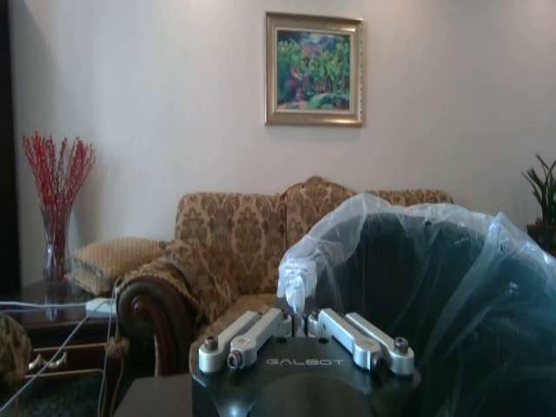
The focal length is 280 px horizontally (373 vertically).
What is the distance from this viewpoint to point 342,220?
0.251 metres

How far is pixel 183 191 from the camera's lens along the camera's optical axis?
216.9 centimetres

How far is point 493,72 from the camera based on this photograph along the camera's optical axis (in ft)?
8.204

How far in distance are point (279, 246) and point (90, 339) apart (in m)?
1.109

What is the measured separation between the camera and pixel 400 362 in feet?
0.456

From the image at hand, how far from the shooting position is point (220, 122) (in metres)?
2.208

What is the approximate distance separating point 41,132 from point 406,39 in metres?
2.914

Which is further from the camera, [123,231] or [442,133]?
[442,133]

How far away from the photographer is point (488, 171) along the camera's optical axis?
8.194 ft

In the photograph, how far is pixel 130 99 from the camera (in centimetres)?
212.6

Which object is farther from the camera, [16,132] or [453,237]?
[16,132]

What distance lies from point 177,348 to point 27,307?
88.4cm

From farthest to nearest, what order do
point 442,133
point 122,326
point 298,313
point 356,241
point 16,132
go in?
point 442,133, point 16,132, point 122,326, point 356,241, point 298,313

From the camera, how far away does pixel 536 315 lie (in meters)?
0.208

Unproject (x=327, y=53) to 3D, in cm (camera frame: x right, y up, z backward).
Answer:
(36.7, 95.9, -229.2)

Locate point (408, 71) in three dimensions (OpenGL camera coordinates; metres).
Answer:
(1.084, 0.893, -2.407)

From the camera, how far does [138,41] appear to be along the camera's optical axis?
213.0cm

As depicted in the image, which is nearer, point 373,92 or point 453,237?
point 453,237

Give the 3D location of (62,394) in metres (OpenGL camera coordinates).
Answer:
(-1.071, -0.675, -1.375)

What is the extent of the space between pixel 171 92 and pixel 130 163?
50.9 cm

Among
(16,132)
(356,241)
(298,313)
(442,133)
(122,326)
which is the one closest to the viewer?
(298,313)

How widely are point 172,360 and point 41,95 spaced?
186.7 cm

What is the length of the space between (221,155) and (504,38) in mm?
2608
